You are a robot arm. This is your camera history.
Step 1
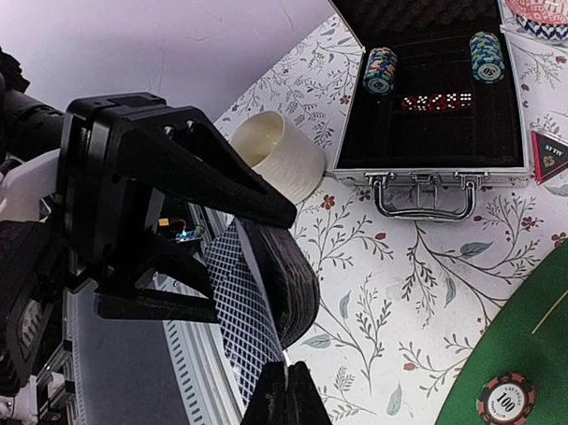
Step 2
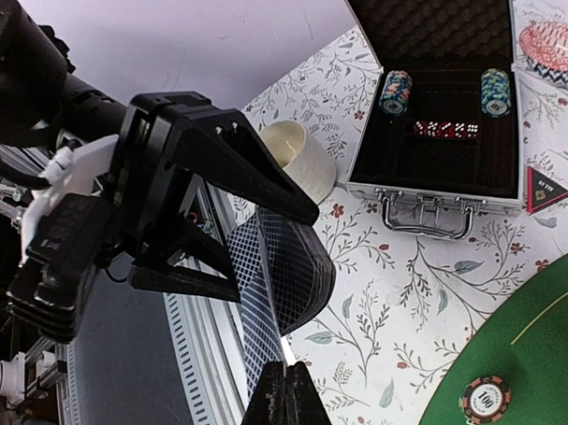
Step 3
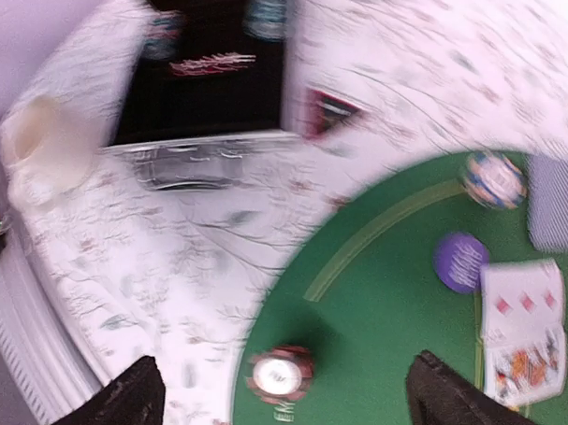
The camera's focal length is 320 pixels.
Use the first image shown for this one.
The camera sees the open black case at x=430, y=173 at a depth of 275 millimetres.
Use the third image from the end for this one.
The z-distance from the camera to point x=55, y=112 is 138 millimetres.
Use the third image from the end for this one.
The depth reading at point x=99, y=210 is 117 millimetres.
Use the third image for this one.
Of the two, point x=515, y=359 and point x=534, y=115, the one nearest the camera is point x=515, y=359.
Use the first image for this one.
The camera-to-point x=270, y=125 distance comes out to 380 millimetres.
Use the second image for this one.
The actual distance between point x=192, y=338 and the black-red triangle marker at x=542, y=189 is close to 486 millimetres.
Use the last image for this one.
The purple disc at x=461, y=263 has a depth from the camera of 229 millimetres.
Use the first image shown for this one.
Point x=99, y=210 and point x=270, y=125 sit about 289 millimetres from each other.
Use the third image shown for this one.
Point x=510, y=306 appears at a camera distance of 210 millimetres.
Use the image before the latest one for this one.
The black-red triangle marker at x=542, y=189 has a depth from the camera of 269 millimetres.
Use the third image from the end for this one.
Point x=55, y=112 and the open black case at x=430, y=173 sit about 297 millimetres from each other.
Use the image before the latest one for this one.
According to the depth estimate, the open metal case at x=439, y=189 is 309 millimetres from the camera.
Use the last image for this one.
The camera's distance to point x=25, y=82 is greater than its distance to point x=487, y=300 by 238 millimetres.
